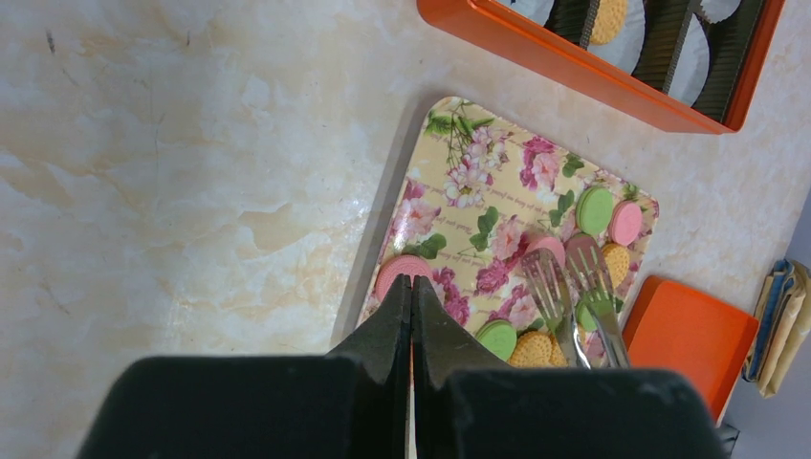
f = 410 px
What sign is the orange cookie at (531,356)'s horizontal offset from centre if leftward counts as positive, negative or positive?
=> negative
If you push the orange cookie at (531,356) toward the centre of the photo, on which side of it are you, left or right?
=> right
